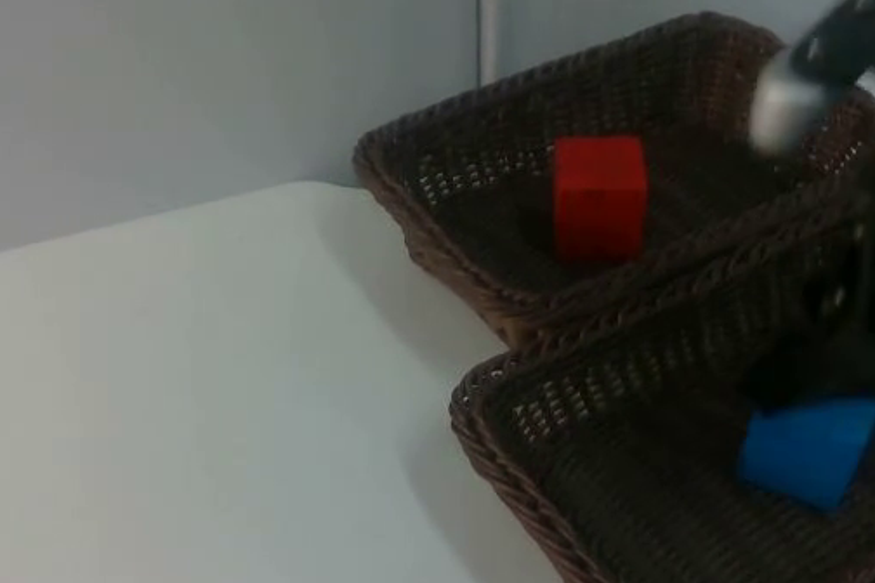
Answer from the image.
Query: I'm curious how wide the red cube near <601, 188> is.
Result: The red cube near <601, 188>: about 50 mm.
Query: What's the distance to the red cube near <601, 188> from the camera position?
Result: The camera is 584 mm from the red cube near <601, 188>.
